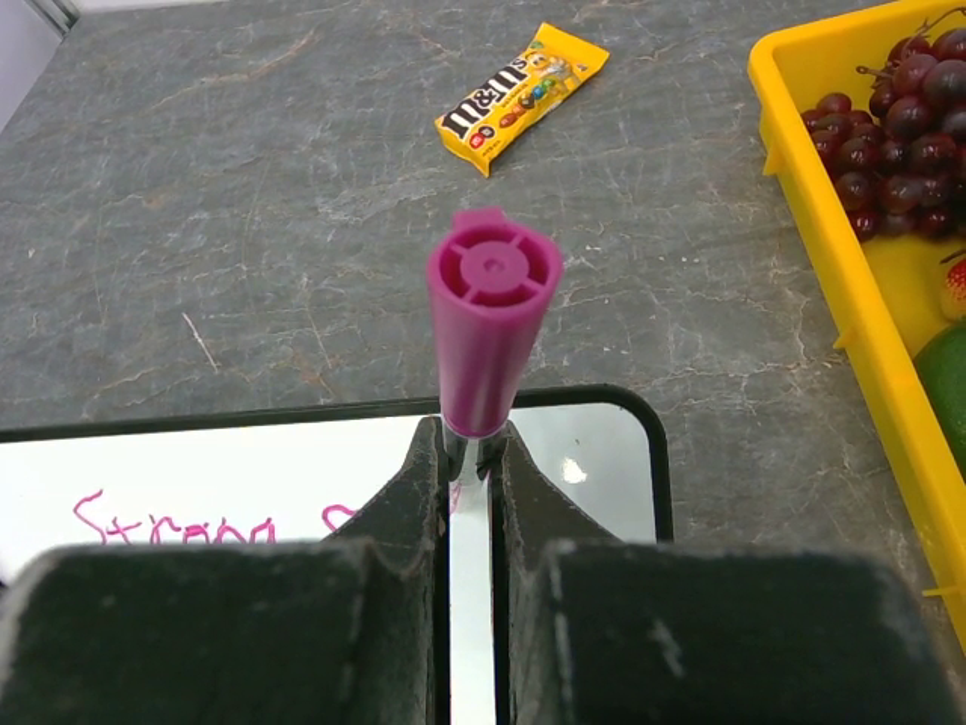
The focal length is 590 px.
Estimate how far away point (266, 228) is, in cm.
46.7
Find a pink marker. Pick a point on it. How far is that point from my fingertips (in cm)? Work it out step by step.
Where the fingertips would meet: pixel (471, 435), depth ≈ 14.9 cm
Pink marker: pixel (486, 323), depth ≈ 6.2 cm
Ahead = object depth - fingertip depth = 6.2 - 14.9 = -8.7 cm
Right of the fingertips ≈ 0.3 cm
Down from the fingertips ≈ -2.2 cm
Distance = √(ahead² + right² + down²) = √((-8.7)² + 0.3² + (-2.2)²) = 9.0 cm
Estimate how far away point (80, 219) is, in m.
0.53
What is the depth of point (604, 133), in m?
0.43
